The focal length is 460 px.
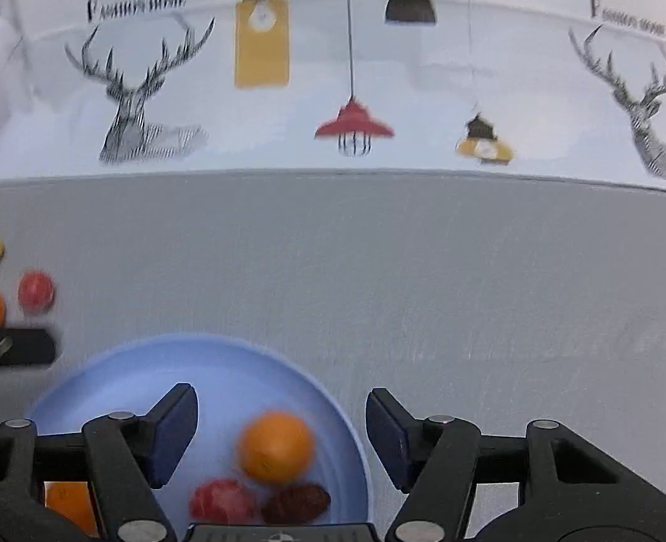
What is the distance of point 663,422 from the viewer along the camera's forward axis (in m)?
0.244

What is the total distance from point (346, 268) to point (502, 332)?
0.120 meters

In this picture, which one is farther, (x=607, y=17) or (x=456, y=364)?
(x=607, y=17)

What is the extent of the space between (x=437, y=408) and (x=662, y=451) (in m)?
0.156

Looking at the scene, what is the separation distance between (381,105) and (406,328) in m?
0.274

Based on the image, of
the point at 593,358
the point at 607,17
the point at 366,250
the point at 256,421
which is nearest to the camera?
the point at 256,421

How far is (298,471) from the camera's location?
0.206 metres

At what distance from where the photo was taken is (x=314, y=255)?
1.165ft

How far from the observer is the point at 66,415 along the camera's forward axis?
0.236m

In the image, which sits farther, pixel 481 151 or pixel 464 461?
pixel 481 151

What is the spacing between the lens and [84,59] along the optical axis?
1.585 ft

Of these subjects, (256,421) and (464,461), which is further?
(256,421)

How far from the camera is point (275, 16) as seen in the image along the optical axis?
0.471 m

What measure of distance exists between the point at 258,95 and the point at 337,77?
88 millimetres

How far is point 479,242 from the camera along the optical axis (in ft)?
1.201

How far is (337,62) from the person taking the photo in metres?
0.481

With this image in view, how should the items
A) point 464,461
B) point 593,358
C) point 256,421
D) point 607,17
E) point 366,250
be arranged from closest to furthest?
1. point 464,461
2. point 256,421
3. point 593,358
4. point 366,250
5. point 607,17

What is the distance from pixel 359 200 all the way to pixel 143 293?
194mm

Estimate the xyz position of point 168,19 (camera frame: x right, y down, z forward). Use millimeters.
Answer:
(-184, -298, 474)

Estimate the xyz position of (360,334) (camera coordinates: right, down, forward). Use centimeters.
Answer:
(1.8, 4.1, 30.3)

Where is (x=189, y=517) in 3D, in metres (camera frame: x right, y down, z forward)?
(-0.069, 0.124, 0.207)

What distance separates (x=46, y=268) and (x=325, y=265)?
23.1 centimetres

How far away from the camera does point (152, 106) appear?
487 mm
